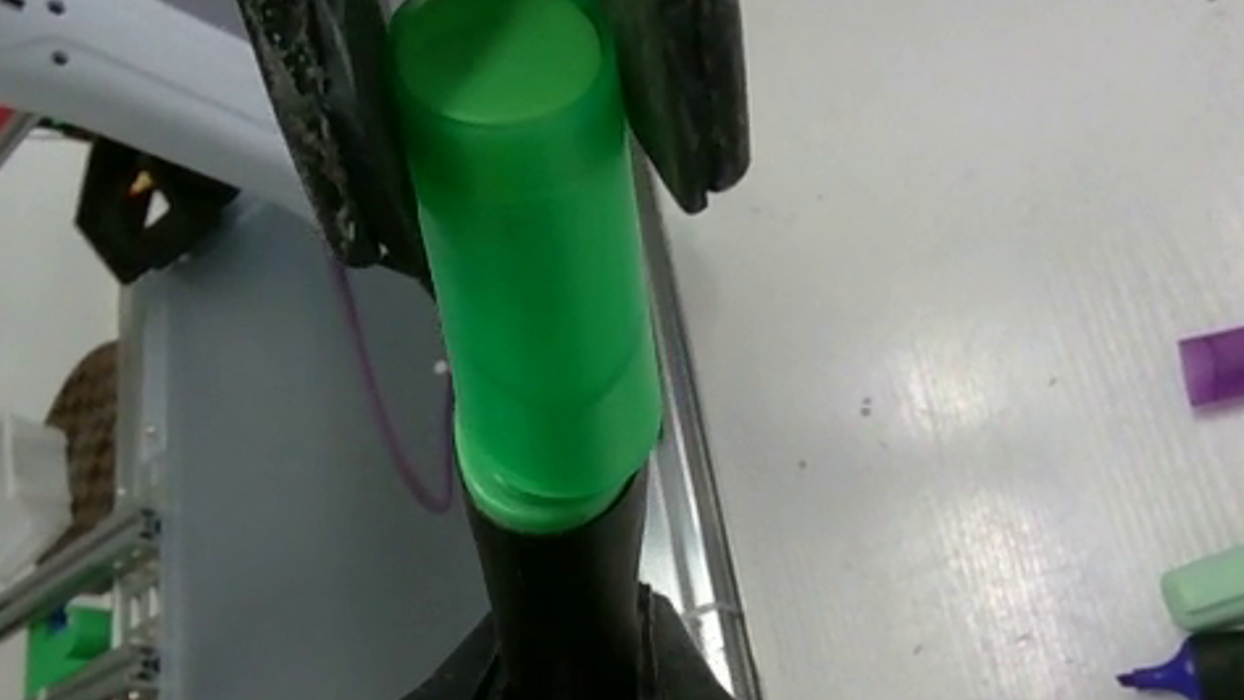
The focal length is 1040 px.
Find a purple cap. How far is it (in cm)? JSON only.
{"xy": [1226, 361], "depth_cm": 37.8}
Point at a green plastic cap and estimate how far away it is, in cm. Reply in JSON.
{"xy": [508, 96], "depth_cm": 6.2}
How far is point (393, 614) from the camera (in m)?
0.66
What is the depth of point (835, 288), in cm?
50.5
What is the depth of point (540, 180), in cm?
6.2
